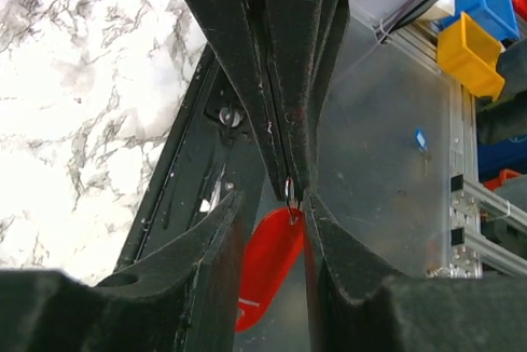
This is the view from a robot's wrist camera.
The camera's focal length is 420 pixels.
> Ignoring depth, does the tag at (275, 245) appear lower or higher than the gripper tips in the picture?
Lower.
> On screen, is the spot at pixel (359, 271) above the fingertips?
No.
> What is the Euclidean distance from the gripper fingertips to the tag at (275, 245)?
15 mm.
